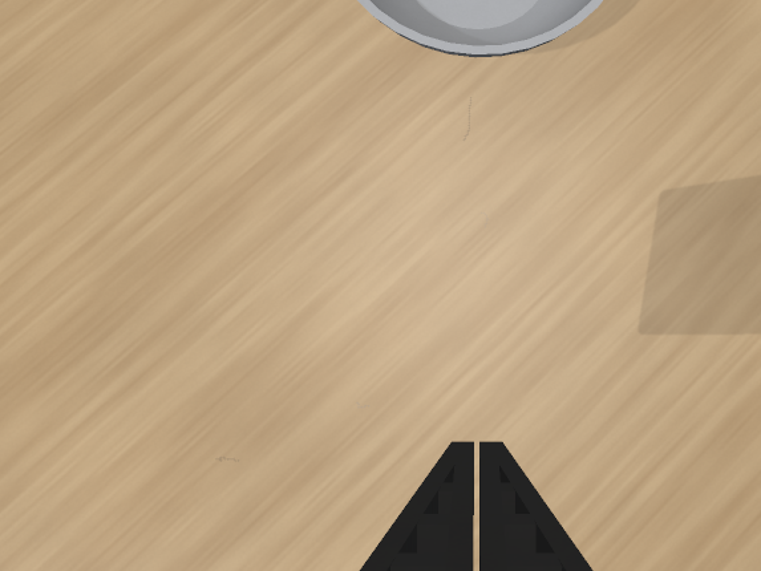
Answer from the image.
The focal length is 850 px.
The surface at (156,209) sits 18.1 centimetres from the gripper's fingertips.
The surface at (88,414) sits 17.2 centimetres from the gripper's fingertips.
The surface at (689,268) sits 15.7 centimetres from the gripper's fingertips.
